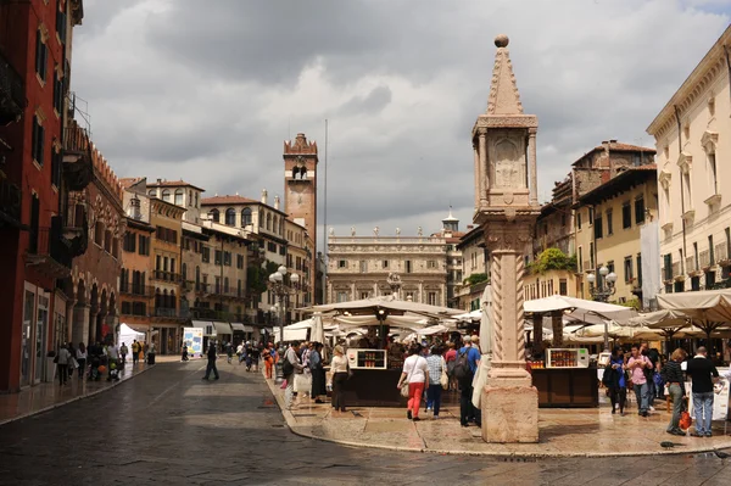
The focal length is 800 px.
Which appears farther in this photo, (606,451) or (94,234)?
(94,234)

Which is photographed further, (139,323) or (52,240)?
(139,323)

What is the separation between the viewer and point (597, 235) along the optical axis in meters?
50.4

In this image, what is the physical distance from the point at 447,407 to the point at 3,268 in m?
13.4

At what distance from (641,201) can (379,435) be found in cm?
3425

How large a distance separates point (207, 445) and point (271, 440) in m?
1.23

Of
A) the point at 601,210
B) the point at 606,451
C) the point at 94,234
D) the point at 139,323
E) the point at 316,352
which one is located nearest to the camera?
the point at 606,451

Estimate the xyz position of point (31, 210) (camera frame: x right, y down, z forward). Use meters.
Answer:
(-10.28, -1.01, 24.47)

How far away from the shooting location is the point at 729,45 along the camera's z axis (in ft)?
98.3

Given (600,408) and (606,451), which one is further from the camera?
(600,408)

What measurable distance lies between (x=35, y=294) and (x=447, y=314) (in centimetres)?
1387

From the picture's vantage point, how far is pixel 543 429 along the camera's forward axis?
579 inches

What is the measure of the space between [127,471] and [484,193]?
284 inches

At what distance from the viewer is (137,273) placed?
66.7 metres

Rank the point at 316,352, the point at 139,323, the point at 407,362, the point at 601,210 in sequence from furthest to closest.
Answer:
1. the point at 139,323
2. the point at 601,210
3. the point at 316,352
4. the point at 407,362

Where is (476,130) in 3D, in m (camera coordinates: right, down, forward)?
(1.95, -1.96, 13.96)

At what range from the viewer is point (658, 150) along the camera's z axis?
41.4 metres

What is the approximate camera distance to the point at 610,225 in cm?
4856

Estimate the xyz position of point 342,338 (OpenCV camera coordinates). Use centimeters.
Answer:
(-115, 486, 4072)

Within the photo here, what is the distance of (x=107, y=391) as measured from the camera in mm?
26719

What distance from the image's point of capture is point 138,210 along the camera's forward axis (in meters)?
68.1

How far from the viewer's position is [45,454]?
11.5m

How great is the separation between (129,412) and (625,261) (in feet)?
113
